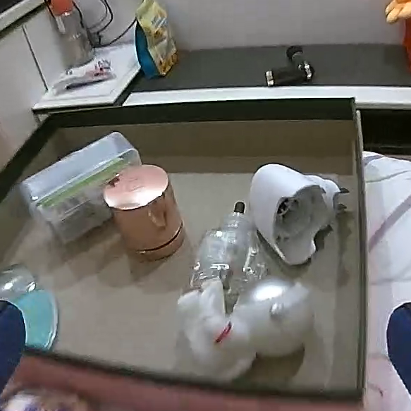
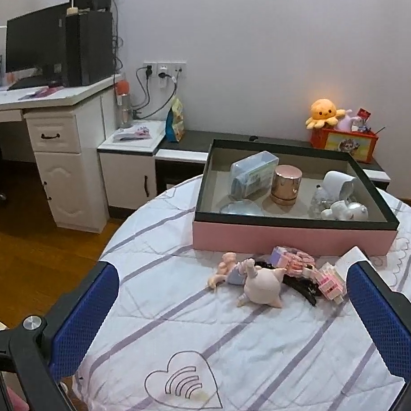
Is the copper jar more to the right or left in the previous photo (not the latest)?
left
